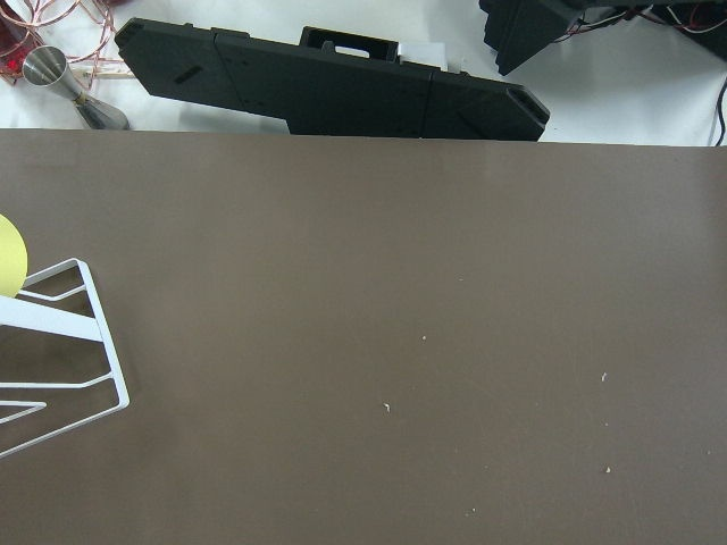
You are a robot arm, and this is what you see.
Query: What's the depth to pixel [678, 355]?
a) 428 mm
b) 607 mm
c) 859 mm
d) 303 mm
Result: a
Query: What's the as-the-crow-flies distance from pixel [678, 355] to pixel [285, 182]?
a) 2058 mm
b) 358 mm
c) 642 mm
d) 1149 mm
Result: b
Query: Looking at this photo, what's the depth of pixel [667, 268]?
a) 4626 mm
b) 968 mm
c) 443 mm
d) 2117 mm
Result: c
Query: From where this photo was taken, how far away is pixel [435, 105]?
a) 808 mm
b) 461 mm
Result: b
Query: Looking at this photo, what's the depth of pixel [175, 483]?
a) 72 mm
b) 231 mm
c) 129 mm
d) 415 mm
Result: d
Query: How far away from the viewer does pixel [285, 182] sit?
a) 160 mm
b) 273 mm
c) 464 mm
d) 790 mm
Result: c
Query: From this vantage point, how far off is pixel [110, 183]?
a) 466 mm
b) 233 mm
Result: a
